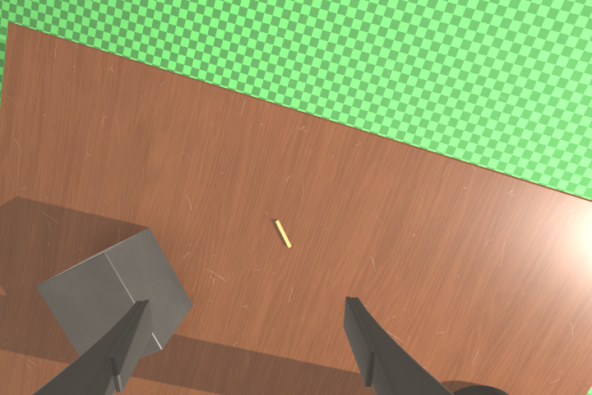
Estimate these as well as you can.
Fingertips: closer than 50 centimetres to the box seen at (115,290)?
Yes.
Does the driver bit seen at (283,234) sit on the left-hand side of the gripper in this picture?
No.
How far does the arm still need to advance before the fingertips are even with the driver bit seen at (283,234)? No need to be exact.
About 19 centimetres.
From the tips of the fingers, how far forward along the approach axis is pixel (358,392)? No need to be exact.
About 16 centimetres.
How much should the end effector move right or left, up or down, and forward or back to get to pixel (90,54)? No need to be exact.
Left: 18 centimetres, up: 14 centimetres, forward: 24 centimetres.
what sideways move puts the gripper in line with pixel (416,252)? No need to be exact.
Right: 17 centimetres.
To get the tool pointing straight at pixel (358,392), which way do I go and by how much? No need to be exact.
Right: 12 centimetres, down: 23 centimetres.
Still short of pixel (416,252) after the jaws advance 30 centimetres straight ahead?
No.
